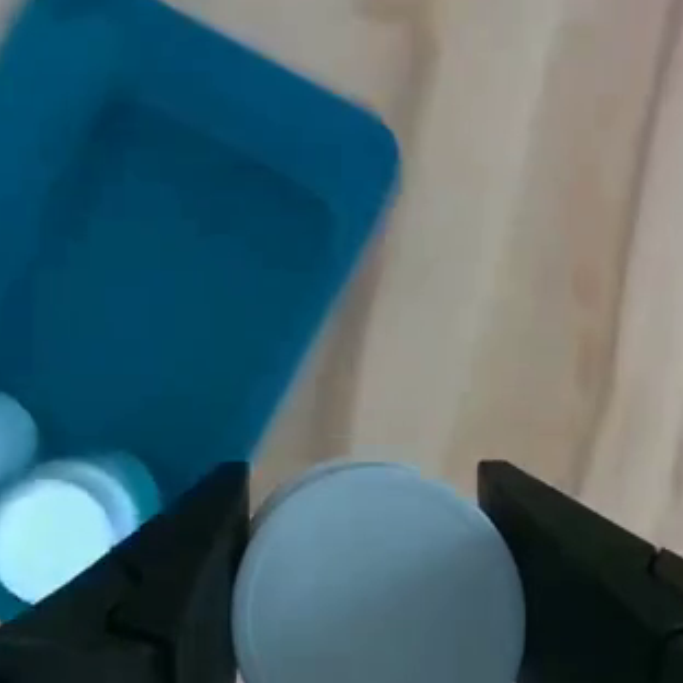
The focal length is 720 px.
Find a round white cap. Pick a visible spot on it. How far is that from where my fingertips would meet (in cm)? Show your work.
Where the fingertips would meet: at (377, 502), depth ≈ 10.9 cm
Round white cap: at (375, 594), depth ≈ 8.0 cm
Ahead = object depth - fingertip depth = 8.0 - 10.9 = -2.9 cm
Right of the fingertips ≈ -0.3 cm
Down from the fingertips ≈ 0.6 cm
Straight-line distance = √(ahead² + right² + down²) = √((-2.9)² + (-0.3)² + 0.6²) = 3.0 cm
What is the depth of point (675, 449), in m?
0.286
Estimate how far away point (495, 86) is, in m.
0.287
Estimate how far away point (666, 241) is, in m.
0.289
